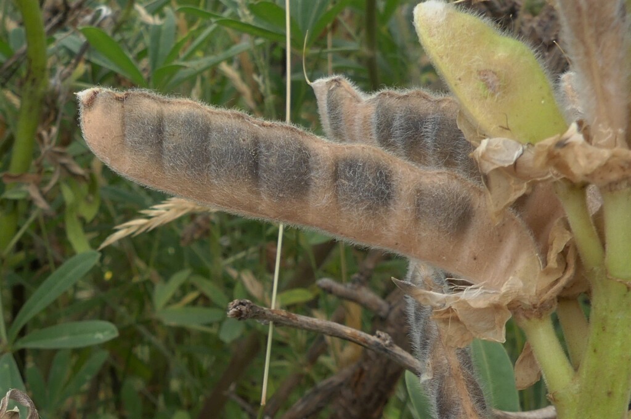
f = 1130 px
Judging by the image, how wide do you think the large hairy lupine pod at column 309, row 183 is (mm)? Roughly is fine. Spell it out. Seventeen millimetres
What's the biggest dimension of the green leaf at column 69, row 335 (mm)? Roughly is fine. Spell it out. Thirty-four millimetres
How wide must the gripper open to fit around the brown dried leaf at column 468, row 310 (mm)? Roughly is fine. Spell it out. Eleven millimetres
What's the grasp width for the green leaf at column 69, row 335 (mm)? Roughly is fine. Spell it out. Eight millimetres
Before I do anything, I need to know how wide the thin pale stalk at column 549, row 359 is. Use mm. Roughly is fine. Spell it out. Five millimetres
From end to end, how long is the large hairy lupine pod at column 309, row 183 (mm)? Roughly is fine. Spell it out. Ninety-four millimetres
